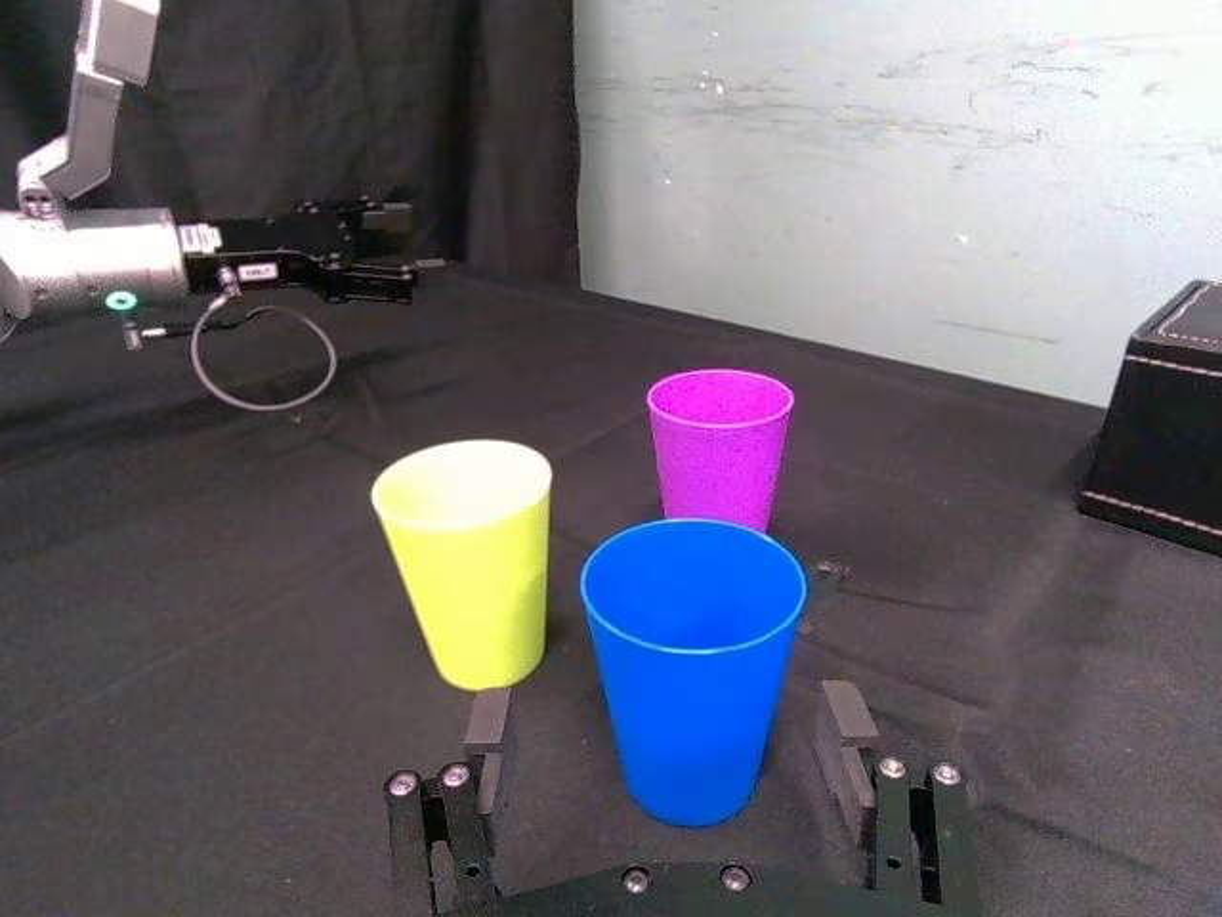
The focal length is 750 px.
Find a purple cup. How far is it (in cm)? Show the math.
Pixel: (711, 467)
Edge pixels: (653, 436), (782, 454)
Size in pixels = sqrt((782 - 653)^2 + (454 - 436)^2) = 130 px
Real size: about 5.5 cm
Distance = focal length * real size / size in pixels = 750 * 5.5 / 130 = 31.7 cm
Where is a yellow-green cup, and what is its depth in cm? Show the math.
Pixel: (426, 501)
Edge pixels: (461, 442), (461, 688)
Size in pixels = 688 - 442 = 246 px
Real size: about 9.5 cm
Distance = focal length * real size / size in pixels = 750 * 9.5 / 246 = 29.0 cm
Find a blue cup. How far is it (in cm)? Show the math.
Pixel: (694, 600)
Edge pixels: (637, 801), (710, 520)
Size in pixels = sqrt((710 - 637)^2 + (801 - 520)^2) = 290 px
Real size: about 9.3 cm
Distance = focal length * real size / size in pixels = 750 * 9.3 / 290 = 24.1 cm
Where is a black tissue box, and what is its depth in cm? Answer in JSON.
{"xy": [1152, 482], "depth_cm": 35.6}
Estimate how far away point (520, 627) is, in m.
0.278
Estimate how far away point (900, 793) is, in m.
0.146
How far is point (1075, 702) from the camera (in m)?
0.276
